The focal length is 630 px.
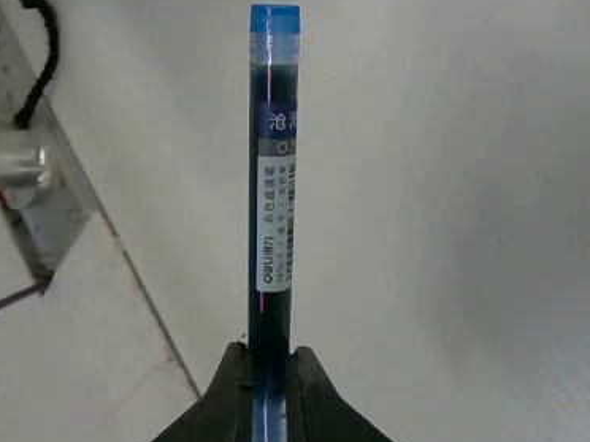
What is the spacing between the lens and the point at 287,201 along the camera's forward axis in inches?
5.16

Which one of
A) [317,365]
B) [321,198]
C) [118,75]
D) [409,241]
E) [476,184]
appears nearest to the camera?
[317,365]

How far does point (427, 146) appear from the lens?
29.2 cm

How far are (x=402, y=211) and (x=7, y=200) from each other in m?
0.375

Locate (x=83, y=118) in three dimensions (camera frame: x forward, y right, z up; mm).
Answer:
(470, -158, 77)

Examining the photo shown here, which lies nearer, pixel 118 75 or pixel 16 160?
pixel 118 75

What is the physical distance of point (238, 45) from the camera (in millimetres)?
362

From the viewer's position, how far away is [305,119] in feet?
1.102

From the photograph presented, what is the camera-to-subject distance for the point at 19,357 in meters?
0.571

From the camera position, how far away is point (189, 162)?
0.399m

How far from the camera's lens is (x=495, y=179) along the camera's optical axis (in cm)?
27.2

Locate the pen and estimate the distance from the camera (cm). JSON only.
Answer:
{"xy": [275, 182], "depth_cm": 12.9}

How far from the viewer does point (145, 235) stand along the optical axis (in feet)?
1.431

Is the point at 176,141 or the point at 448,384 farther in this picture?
the point at 176,141

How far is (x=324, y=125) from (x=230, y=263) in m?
0.108

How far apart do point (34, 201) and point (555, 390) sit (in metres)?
0.422

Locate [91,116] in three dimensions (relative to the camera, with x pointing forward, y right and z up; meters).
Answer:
(0.463, -0.150, 0.077)

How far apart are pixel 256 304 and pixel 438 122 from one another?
0.178m
